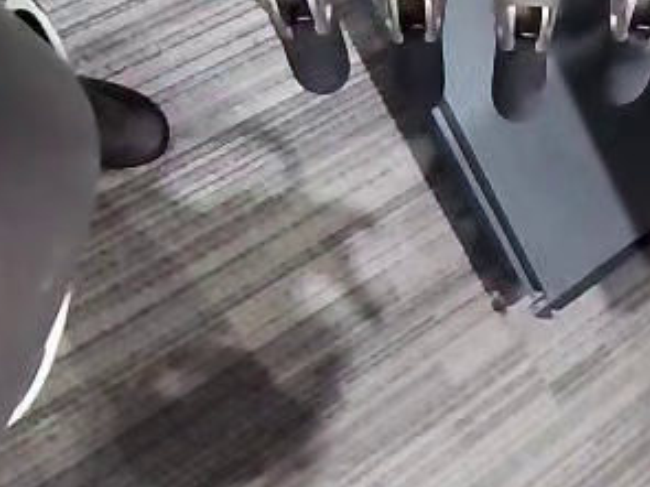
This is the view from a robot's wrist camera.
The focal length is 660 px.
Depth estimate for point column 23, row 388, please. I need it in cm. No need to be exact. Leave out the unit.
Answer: 21
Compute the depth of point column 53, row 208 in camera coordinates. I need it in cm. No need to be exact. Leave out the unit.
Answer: 19
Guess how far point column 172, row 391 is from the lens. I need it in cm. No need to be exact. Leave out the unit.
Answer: 61
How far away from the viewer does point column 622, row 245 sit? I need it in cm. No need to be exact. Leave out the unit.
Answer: 50
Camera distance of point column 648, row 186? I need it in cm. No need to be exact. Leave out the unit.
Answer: 50
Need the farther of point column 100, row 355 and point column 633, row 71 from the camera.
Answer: point column 100, row 355
